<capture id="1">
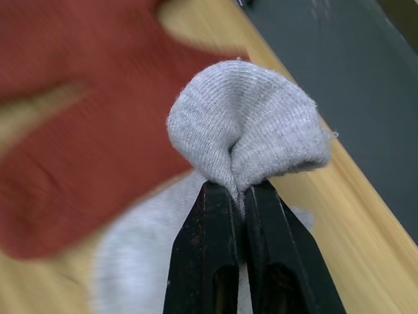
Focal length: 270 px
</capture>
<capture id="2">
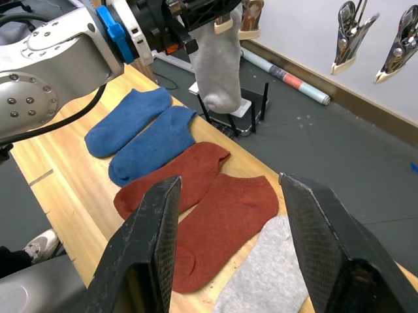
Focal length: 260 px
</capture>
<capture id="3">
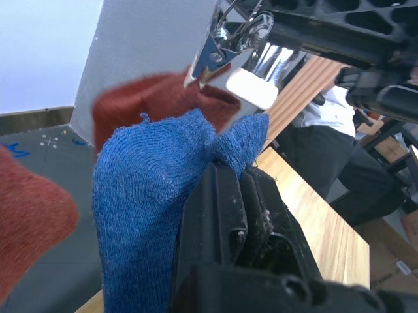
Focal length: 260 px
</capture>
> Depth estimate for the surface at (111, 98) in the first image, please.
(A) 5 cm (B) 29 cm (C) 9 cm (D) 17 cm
(D) 17 cm
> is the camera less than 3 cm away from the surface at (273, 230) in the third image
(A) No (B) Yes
(A) No
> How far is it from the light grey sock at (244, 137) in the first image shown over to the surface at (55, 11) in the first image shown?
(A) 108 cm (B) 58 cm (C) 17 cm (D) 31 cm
(C) 17 cm
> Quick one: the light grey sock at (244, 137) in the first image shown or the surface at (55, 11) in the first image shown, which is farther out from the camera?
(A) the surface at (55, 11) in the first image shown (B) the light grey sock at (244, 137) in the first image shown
(A) the surface at (55, 11) in the first image shown
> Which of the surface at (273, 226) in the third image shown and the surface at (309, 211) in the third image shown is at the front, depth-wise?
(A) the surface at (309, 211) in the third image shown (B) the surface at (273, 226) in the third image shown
(B) the surface at (273, 226) in the third image shown
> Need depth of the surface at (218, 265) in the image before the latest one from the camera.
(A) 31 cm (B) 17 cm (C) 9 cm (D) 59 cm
(A) 31 cm
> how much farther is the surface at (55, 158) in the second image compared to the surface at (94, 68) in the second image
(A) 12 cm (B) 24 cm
(B) 24 cm
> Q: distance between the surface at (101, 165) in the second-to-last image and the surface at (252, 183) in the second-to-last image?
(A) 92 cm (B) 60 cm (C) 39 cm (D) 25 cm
(D) 25 cm
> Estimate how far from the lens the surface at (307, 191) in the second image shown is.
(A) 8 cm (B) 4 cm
(A) 8 cm
